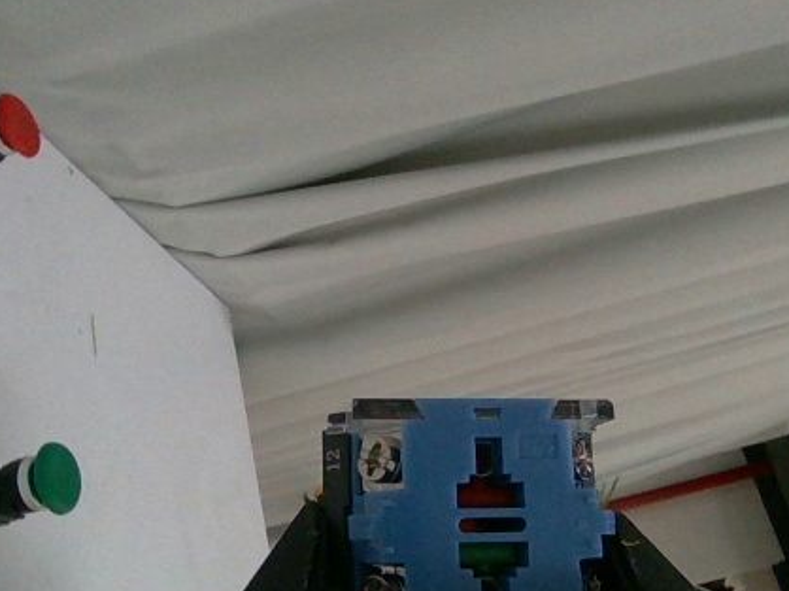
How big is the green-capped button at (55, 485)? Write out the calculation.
Physical span ≈ 3.6 cm
Edge pixels: (55, 442), (55, 512)
Span in pixels = 512 - 442 = 70 px
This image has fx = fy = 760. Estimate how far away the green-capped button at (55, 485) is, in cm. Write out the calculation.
Depth = focal length · physical span / span in pixels = 760 · 3.6 / 70 = 39.1 cm
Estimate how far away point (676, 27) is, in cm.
57.8
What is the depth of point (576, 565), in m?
0.088
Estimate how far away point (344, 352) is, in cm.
102.6
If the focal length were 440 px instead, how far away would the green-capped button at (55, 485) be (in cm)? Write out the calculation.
Depth = focal length · physical span / span in pixels = 440 · 3.6 / 70 = 22.6 cm
